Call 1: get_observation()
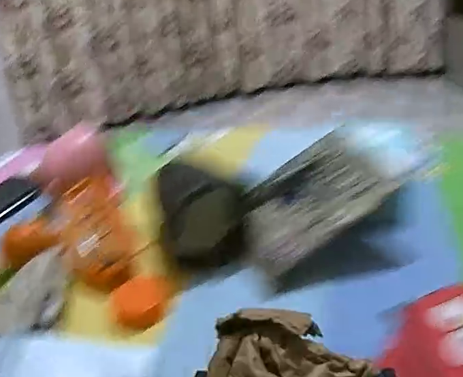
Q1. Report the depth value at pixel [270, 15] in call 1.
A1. Maybe 2.4 m.

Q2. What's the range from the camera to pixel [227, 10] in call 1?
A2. Its depth is about 2.3 m.

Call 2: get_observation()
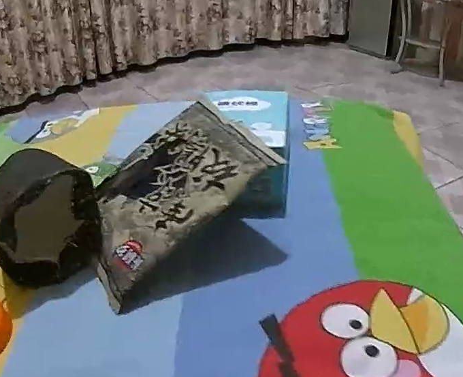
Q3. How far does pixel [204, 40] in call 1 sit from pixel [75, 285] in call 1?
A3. Estimated: 2.2 m.

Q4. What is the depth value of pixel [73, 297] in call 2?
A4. Estimated at 0.2 m.

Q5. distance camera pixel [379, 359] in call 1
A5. It's roughly 0.2 m from the lens.

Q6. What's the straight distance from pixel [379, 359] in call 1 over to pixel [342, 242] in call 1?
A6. I get 0.1 m.

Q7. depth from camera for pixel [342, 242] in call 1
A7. Around 0.3 m.

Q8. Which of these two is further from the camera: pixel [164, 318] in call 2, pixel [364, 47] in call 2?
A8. The more distant is pixel [364, 47] in call 2.

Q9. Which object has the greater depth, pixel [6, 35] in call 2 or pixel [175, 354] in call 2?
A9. It's pixel [6, 35] in call 2.

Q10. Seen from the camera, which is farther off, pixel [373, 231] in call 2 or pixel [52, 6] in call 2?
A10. Pixel [52, 6] in call 2 sits farther back.

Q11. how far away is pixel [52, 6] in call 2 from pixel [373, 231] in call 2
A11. Roughly 2.3 m.

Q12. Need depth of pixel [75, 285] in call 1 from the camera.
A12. Roughly 0.3 m from the viewpoint.

